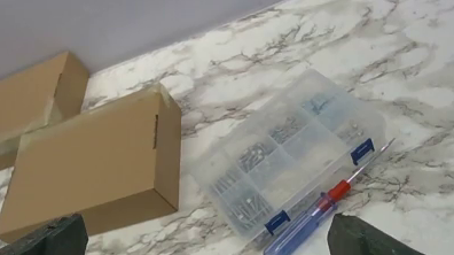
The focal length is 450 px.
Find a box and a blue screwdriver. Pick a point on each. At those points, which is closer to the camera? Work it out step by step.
Box: at (104, 165), depth: about 59.8 cm
Blue screwdriver: at (300, 229), depth: about 47.7 cm
Compare the depths: 47.7 < 59.8
Closer to the camera: blue screwdriver
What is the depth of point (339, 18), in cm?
65.3
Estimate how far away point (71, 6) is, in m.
0.75
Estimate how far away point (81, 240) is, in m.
0.16
